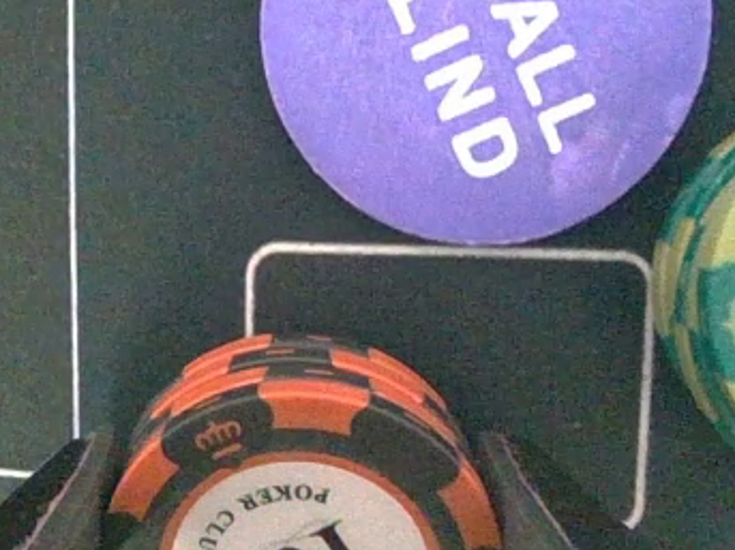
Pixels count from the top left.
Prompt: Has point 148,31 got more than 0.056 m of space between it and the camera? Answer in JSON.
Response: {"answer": true}

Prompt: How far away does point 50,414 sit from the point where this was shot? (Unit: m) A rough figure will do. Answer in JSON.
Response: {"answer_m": 0.10}

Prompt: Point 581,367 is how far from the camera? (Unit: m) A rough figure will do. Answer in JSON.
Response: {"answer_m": 0.10}

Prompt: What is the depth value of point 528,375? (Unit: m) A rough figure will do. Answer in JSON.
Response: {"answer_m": 0.10}

